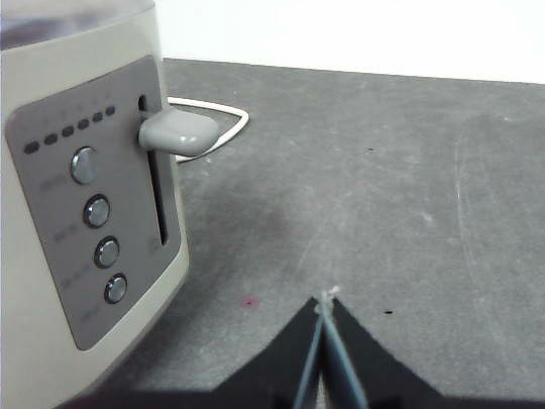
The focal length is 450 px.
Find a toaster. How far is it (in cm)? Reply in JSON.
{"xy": [95, 251], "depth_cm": 18.6}
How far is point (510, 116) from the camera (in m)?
0.595
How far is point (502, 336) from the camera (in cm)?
28.1
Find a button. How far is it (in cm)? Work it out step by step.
Pixel: (84, 161)
Edge pixels: (84, 147), (84, 184)
Span in the image = 184 - 147 = 37 px
Real span ≈ 1.4 cm
Distance from the camera = focal length * real span / span in the image = 450 * 1.4 / 37 = 17.0 cm
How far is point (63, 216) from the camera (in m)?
0.167
